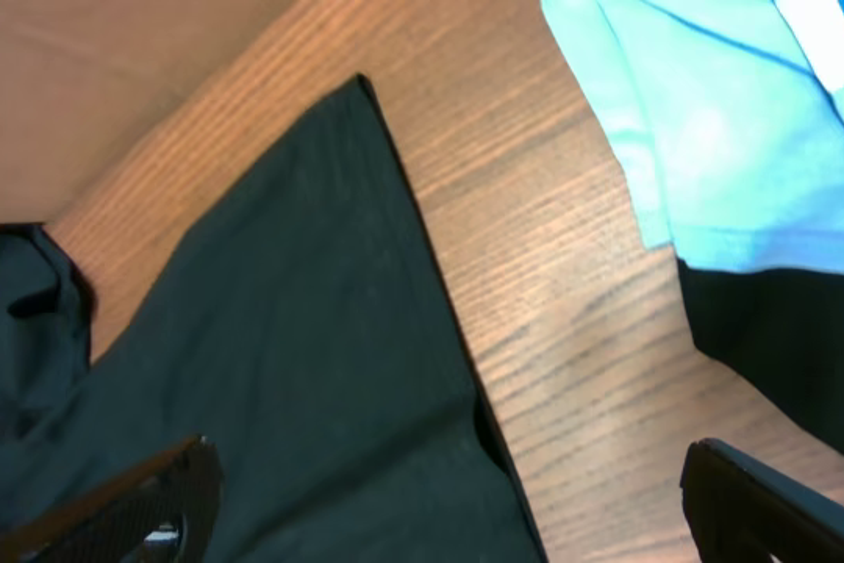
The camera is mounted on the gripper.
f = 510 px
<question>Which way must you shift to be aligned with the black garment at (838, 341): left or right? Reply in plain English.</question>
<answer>Relative to the end effector, the black garment at (838, 341) falls on the right.</answer>
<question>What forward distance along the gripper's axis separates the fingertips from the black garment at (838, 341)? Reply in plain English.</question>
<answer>Along the tool axis, the black garment at (838, 341) sits beyond the tool tip by 10.1 cm.</answer>
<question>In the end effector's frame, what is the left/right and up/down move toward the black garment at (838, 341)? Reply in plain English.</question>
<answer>In the gripper frame, pointing the fingers straight at the black garment at (838, 341) calls for a shift of 15.5 cm to the right and 3.5 cm down.</answer>
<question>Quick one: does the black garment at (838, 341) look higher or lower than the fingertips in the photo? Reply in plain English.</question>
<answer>In the photo, the black garment at (838, 341) appears higher than the fingertips.</answer>
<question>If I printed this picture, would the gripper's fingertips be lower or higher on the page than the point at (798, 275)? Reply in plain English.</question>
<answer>In the picture, the gripper's fingertips appear lower than the point at (798, 275).</answer>
